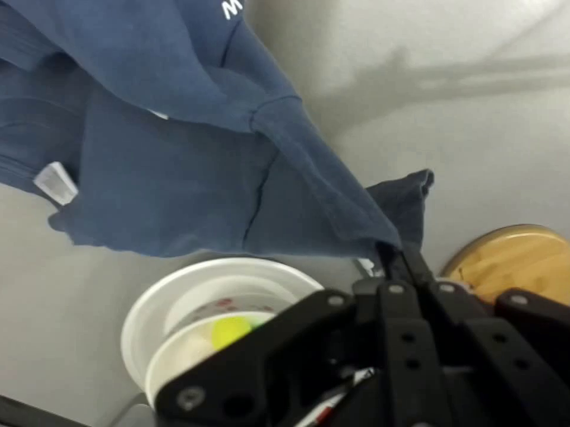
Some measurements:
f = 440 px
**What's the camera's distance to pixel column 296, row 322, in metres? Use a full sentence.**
The camera sees pixel column 296, row 322 at a depth of 0.110 metres.

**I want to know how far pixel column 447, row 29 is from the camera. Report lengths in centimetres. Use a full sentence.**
The depth of pixel column 447, row 29 is 34.7 centimetres.

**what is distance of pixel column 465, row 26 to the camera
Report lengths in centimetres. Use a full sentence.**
Pixel column 465, row 26 appears at a camera distance of 34.7 centimetres.

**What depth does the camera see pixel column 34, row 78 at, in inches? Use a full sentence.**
Pixel column 34, row 78 has a depth from the camera of 11.9 inches.

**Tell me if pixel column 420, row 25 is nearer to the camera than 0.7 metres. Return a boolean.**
true

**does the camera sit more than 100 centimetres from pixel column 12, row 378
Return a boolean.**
false

